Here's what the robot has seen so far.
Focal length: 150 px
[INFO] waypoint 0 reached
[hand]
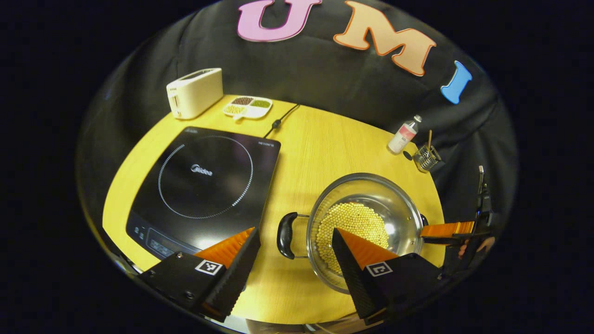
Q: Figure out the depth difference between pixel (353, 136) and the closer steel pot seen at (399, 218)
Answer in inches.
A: 9
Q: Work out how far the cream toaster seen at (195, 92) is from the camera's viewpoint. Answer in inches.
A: 12
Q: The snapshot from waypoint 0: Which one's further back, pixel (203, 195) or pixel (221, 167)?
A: pixel (221, 167)
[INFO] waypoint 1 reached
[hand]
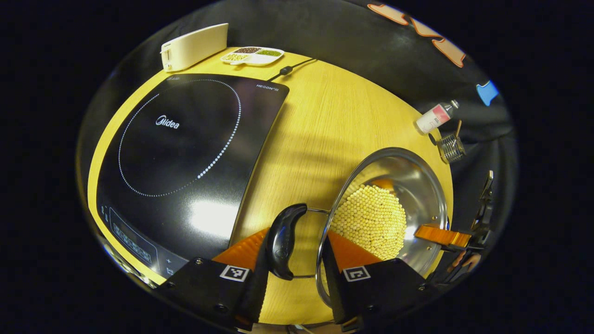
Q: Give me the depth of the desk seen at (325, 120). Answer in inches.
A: 10
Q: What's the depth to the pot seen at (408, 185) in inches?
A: 8
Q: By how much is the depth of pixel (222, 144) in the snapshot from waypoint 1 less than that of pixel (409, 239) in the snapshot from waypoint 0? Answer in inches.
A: 3
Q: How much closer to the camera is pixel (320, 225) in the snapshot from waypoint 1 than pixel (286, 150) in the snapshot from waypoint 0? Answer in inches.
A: 8
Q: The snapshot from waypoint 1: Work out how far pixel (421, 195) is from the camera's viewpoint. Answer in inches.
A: 7
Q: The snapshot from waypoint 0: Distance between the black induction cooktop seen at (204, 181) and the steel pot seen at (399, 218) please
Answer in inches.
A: 16
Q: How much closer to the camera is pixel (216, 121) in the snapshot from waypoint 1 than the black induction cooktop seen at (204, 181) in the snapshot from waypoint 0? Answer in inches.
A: 3
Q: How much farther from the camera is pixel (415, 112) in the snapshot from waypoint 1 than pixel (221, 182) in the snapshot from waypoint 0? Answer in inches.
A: 5
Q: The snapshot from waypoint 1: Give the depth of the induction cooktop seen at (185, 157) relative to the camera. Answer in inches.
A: 5
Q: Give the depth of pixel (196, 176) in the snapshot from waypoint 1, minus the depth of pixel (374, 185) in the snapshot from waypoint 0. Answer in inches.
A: -6
